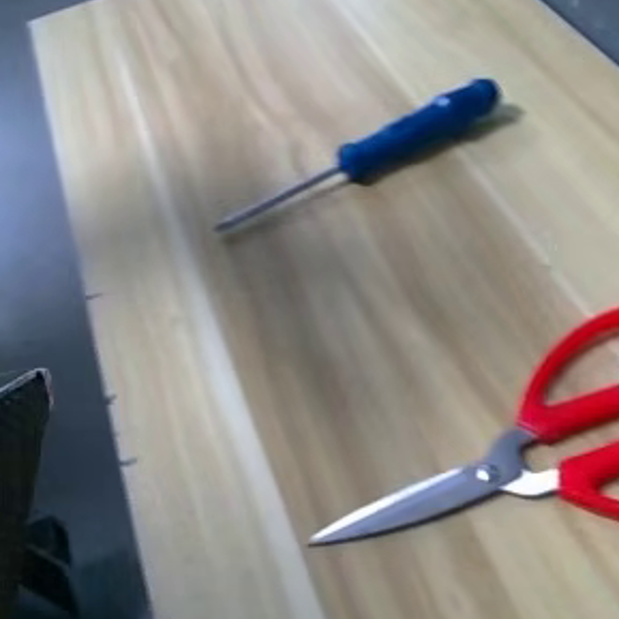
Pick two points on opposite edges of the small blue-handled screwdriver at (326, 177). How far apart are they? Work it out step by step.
True size ≈ 15.5 cm
Edge pixels: (218, 232), (498, 92)
Apparent size = sqrt((498 - 218)^2 + (232 - 92)^2) = 313 px
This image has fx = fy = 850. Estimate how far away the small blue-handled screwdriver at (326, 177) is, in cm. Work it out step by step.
Distance from the camera = focal length * true size / apparent size = 850 * 15.5 / 313 = 42.1 cm
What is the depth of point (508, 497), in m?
0.291
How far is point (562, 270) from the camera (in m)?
0.348
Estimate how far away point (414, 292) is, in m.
0.360
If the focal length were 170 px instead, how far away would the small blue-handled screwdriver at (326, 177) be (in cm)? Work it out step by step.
Distance from the camera = focal length * true size / apparent size = 170 * 15.5 / 313 = 8.4 cm
